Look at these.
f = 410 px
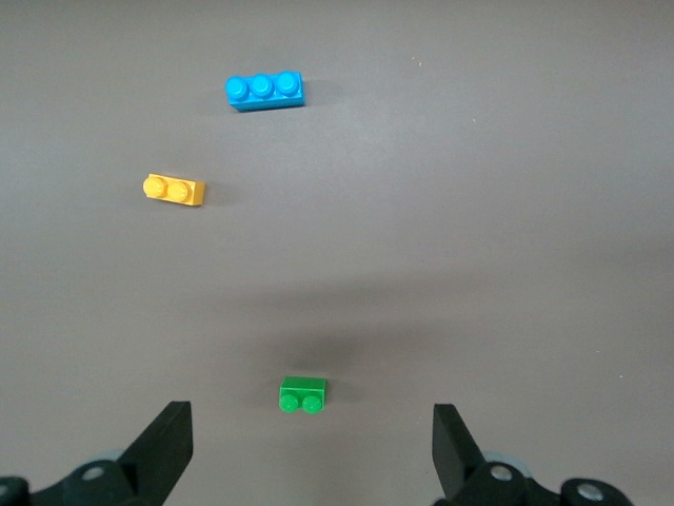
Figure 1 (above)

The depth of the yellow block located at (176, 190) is 20.8 inches.
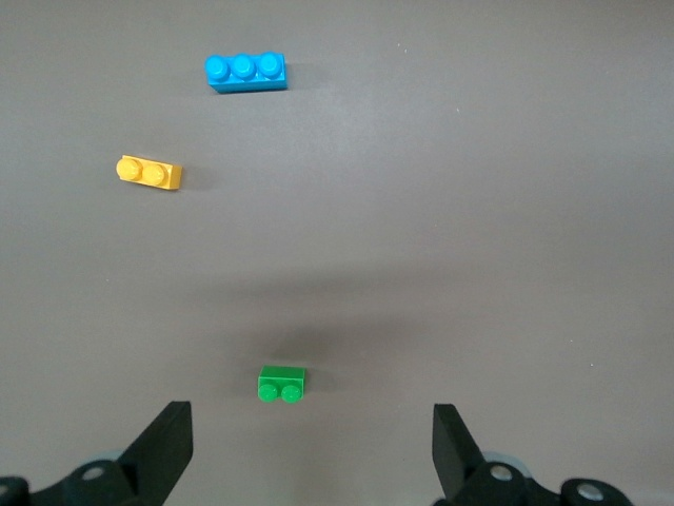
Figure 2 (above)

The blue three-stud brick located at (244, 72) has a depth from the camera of 18.9 inches.
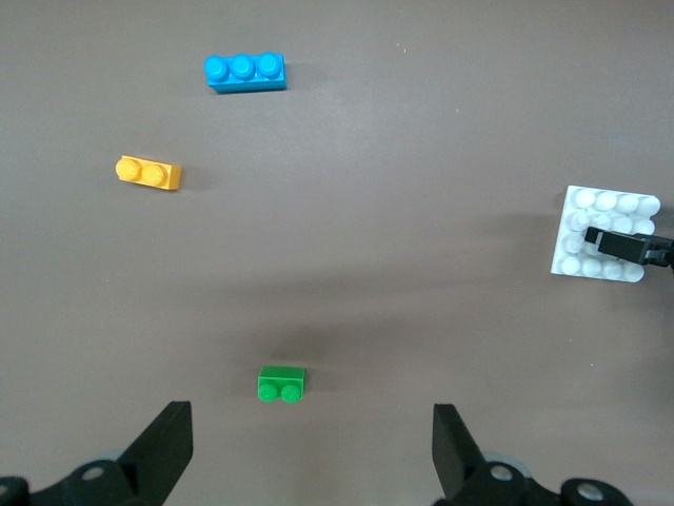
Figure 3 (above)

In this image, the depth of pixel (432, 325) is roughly 23.5 inches.
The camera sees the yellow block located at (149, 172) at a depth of 19.9 inches.
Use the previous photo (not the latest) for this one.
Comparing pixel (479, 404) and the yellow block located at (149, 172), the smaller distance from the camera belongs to the yellow block located at (149, 172).
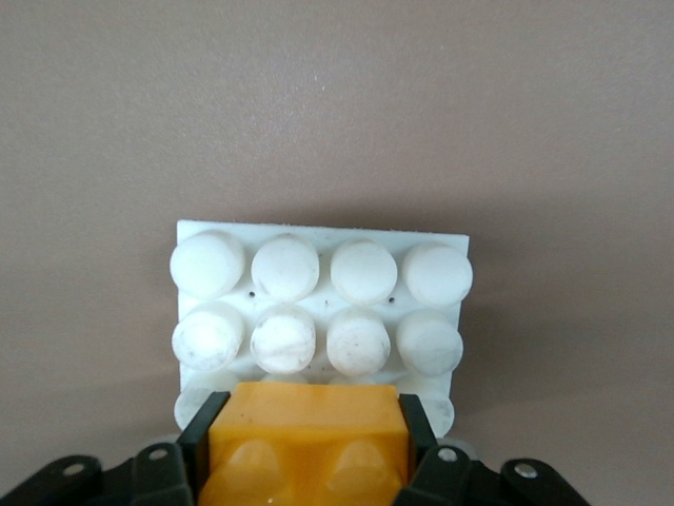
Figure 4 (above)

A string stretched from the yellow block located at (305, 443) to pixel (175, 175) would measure 4.8 inches.
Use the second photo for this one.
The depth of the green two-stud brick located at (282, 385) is 22.1 inches.
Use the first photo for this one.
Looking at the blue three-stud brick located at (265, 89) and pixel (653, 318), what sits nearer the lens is the blue three-stud brick located at (265, 89).
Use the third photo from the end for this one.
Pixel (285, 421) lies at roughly 24.2 inches from the camera.
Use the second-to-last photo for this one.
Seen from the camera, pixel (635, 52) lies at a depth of 21.4 inches.
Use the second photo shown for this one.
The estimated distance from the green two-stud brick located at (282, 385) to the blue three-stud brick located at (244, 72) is 15.9 inches.
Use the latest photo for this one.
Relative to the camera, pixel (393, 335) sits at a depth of 7.4 inches.
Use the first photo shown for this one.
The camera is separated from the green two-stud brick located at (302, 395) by 22.4 inches.
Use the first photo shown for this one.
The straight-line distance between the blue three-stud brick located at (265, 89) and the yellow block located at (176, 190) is 6.8 inches.
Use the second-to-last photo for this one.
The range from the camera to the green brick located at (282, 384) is 22.1 inches.
